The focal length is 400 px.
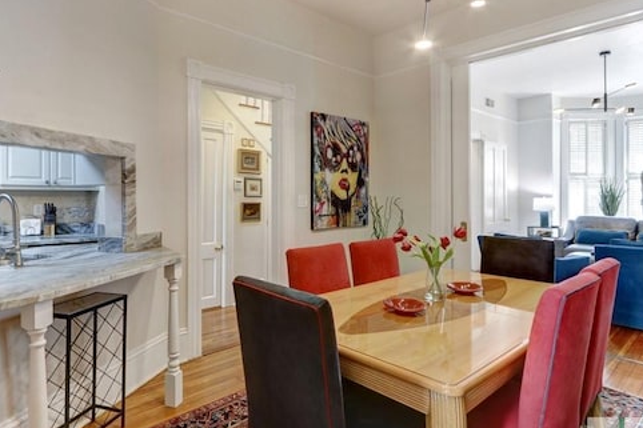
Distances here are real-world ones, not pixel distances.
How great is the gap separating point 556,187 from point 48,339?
26.8ft

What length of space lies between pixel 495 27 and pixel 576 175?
17.5 feet

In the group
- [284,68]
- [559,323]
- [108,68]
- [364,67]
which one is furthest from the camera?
[364,67]

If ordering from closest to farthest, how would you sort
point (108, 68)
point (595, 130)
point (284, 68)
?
point (108, 68) < point (284, 68) < point (595, 130)

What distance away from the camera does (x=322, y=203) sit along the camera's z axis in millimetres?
4028

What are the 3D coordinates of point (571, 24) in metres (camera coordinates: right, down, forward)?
(1.96, -1.50, 3.18)

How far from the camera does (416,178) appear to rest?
4293mm

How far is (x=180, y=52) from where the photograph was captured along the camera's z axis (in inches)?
114

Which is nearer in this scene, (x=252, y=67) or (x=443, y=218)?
(x=252, y=67)

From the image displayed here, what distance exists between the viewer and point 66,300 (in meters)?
2.01

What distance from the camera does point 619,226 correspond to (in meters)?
6.83

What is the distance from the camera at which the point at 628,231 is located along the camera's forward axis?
22.0 feet

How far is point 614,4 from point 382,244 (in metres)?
2.47

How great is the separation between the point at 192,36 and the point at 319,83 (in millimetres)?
1412

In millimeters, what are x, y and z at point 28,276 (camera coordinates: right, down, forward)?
(-1300, 277, 1713)

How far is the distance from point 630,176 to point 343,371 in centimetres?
814

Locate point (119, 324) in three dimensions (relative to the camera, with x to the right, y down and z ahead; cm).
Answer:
(-127, 69, 247)

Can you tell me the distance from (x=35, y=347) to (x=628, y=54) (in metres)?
6.87

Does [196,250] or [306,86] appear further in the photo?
[306,86]

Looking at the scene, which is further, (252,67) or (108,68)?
(252,67)

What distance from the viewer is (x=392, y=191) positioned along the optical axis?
4.51 m

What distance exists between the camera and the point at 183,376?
281 centimetres

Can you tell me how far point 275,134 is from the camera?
3.70 metres
